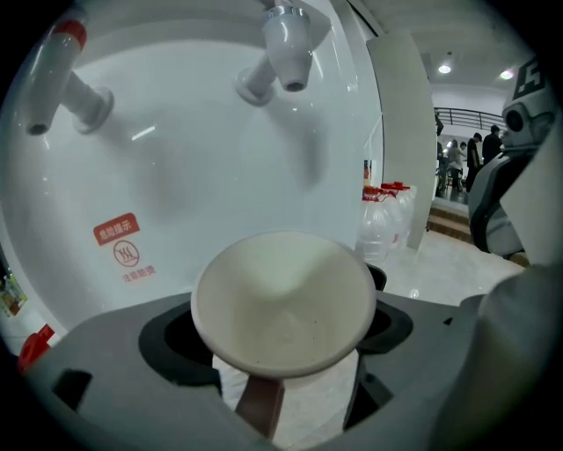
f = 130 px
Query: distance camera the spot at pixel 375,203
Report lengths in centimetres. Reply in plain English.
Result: The depth of the spot at pixel 375,203 is 49.3 centimetres.
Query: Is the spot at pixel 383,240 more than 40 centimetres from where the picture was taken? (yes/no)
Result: yes
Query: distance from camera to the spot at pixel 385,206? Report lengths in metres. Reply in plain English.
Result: The camera is separated from the spot at pixel 385,206 by 0.494 metres.
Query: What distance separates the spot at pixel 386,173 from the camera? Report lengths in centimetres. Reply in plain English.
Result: Looking through the camera, the spot at pixel 386,173 is about 87.0 centimetres away.
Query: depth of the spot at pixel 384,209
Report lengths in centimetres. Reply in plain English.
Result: The z-distance from the camera to the spot at pixel 384,209 is 49.5 centimetres.
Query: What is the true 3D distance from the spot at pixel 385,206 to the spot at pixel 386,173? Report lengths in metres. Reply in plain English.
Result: A straight line from the spot at pixel 385,206 to the spot at pixel 386,173 would be 0.633 metres long.
